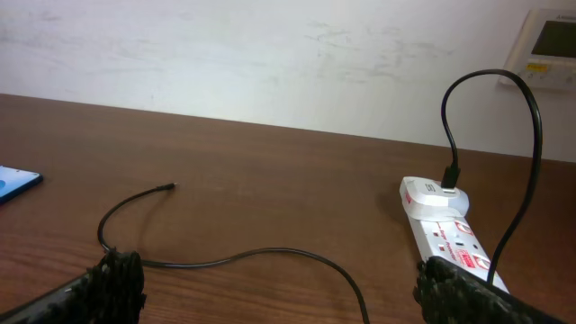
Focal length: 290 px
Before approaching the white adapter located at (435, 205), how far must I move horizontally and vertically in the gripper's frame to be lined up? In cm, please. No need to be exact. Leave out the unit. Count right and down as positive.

17, 12

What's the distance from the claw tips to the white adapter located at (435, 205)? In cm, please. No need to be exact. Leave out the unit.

30

